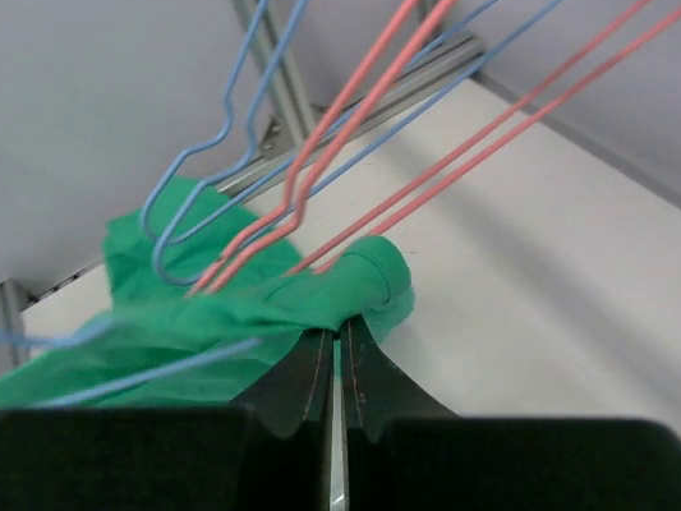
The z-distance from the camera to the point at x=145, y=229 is 62 centimetres.
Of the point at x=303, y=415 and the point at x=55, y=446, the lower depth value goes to the point at x=55, y=446.
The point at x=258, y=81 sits 71 centimetres from the camera.
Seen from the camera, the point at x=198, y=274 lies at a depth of 61 centimetres.
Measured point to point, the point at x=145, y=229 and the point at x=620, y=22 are 58 centimetres apart.
